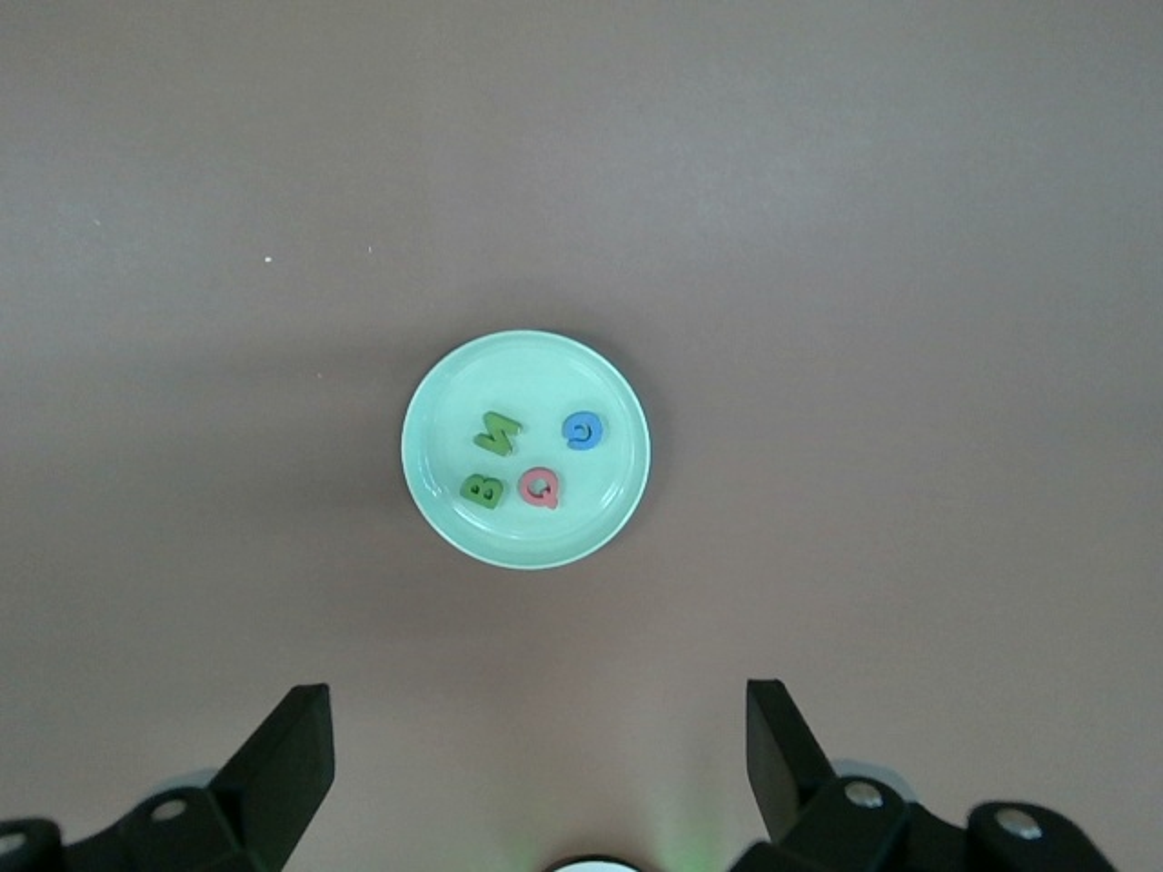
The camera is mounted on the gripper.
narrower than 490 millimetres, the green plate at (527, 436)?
yep

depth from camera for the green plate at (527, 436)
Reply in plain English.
The green plate at (527, 436) appears at a camera distance of 57.9 centimetres.

